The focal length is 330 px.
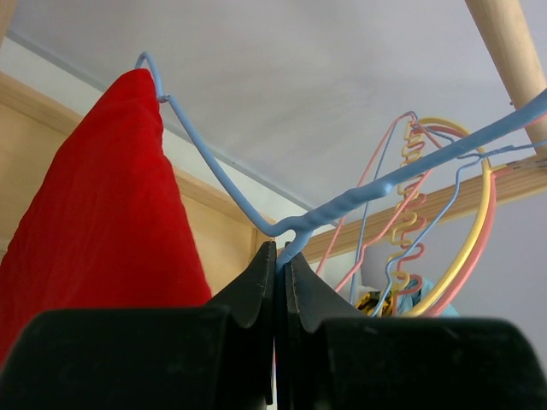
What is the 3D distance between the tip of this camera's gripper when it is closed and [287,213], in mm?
769

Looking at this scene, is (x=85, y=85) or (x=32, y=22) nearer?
(x=32, y=22)

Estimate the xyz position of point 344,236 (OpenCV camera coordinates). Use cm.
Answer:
(11.6, 5.3, 57.8)

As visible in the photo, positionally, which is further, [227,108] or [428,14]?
[227,108]

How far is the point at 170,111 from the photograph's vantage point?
0.711m

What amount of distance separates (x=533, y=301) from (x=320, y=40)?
0.795 metres

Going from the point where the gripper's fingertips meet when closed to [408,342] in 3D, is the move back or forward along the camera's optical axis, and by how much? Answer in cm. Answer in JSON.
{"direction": "back", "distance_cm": 11.8}

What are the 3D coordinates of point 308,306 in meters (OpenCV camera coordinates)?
(0.007, 0.023, 0.077)

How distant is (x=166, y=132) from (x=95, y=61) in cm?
17.9

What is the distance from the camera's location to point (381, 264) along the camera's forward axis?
3.645 ft

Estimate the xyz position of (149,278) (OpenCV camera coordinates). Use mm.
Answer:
(-78, 44, 202)

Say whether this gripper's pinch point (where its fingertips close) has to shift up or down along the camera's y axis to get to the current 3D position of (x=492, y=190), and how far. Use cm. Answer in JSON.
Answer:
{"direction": "up", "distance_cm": 3.8}

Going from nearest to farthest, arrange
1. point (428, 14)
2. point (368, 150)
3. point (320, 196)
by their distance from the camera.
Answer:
point (428, 14), point (368, 150), point (320, 196)

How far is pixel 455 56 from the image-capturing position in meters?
0.590

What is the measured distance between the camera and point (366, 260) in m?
1.154

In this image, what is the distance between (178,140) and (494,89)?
654 millimetres

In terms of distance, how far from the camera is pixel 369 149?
0.808m

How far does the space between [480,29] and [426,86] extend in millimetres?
428

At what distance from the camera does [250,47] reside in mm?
577

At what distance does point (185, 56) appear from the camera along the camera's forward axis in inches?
23.29

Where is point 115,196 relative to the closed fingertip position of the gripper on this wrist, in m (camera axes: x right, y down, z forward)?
(-0.116, -0.026, 0.086)

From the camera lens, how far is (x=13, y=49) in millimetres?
533

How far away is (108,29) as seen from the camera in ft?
1.796

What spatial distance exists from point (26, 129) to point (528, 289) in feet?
3.618

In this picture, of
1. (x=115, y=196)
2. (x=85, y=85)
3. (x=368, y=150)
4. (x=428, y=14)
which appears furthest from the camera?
(x=368, y=150)

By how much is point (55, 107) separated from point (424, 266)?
99.7 centimetres

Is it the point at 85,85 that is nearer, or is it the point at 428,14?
the point at 428,14
